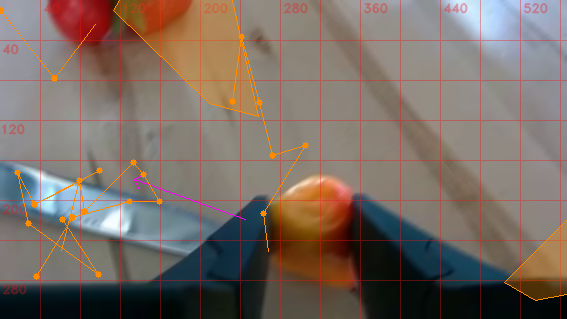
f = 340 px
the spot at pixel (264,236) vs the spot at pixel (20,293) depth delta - 4.9 centimeters
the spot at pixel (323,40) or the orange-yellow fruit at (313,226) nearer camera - the orange-yellow fruit at (313,226)
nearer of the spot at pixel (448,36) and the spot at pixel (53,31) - the spot at pixel (53,31)
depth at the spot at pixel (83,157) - 12.6 centimeters
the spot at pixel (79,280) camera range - 10.7 centimeters
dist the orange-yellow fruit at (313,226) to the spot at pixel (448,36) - 14.0 centimeters
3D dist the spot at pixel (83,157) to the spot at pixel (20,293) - 10.5 centimeters
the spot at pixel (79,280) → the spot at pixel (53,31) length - 11.5 centimeters
